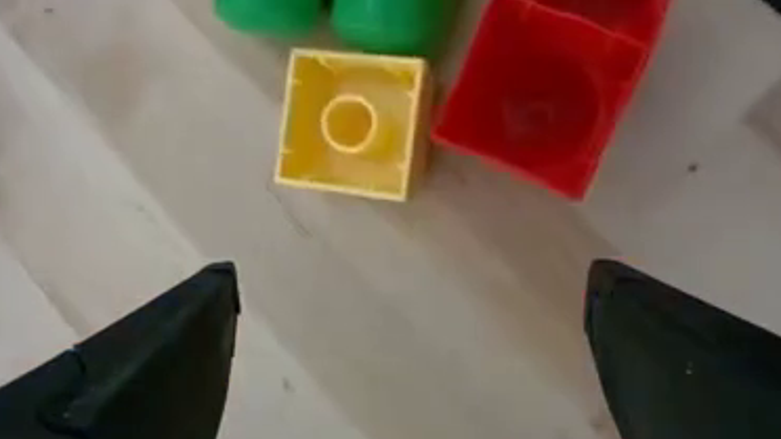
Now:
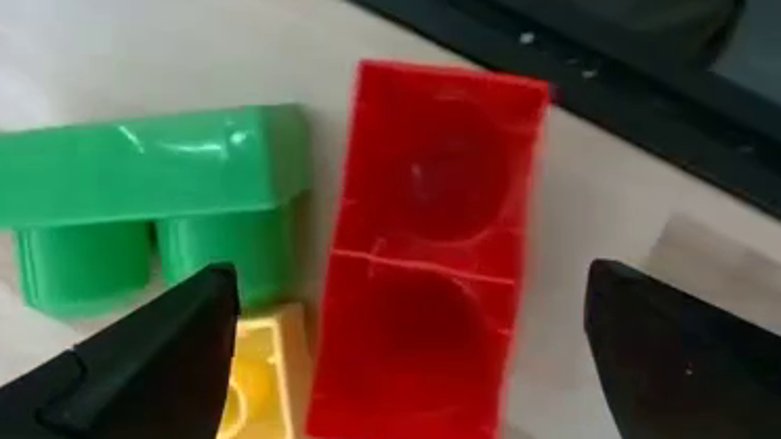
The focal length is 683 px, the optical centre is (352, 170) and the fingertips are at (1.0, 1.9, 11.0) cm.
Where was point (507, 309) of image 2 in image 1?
[633, 70]
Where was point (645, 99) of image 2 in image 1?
out of view
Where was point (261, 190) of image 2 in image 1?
out of view
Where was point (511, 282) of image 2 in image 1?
[644, 49]
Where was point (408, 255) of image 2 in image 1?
[560, 8]
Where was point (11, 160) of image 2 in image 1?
out of view
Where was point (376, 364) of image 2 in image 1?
[503, 87]
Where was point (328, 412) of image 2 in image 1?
[458, 119]
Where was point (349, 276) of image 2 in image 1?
[504, 14]
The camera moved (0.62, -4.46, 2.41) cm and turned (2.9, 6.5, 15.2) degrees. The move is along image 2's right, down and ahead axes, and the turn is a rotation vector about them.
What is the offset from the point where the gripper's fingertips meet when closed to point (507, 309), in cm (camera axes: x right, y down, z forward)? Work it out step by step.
Same point in image 1: (633, 70)
Lens distortion: small
With the camera's turn undone = (633, 70) rotated by (-2.9, -6.5, -15.2) degrees = (516, 51)
Disparity in y = 51 − 309 = -258 px
Pixels from centre = 51 − 170 = -119 px
Depth = (focal length × move down − pixels from centre × move ahead) ÷ disparity = (683 × (-4.46) − (-119) × 2.41) ÷ (-258) = (-3046.18 − (-286.79)) ÷ (-258) = -2759.39 ÷ (-258) = 10.7 cm
Right of the camera = (x − centre x) × depth ÷ focal length = (507 − 352) × 10.7 ÷ 683 = 2.4 cm
Down from the camera = (y − centre y) × depth ÷ focal length = (309 − 170) × 10.7 ÷ 683 = 2.2 cm
Offset = (right, down, depth) − fingertips = (2.4, 2.2, 10.7) − (1.0, 1.9, 11.0) = (1.4, 0.3, -0.3) cm
Between the fingers? yes
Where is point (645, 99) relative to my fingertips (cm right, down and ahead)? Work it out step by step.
Same point in image 1: out of view, so can't triangulate
Depth ≈ 13.5 cm
Right of the camera = (x − centre x) × depth ÷ focal length = (645 − 352) × 13.5 ÷ 683 = 5.8 cm
Down from the camera = (y − centre y) × depth ÷ focal length = (99 − 170) × 13.5 ÷ 683 = -1.4 cm
Offset = (right, down, depth) − fingertips = (5.8, -1.4, 13.5) − (1.0, 1.9, 11.0) = (4.8, -3.3, 2.5) cm
Between the fingers? no
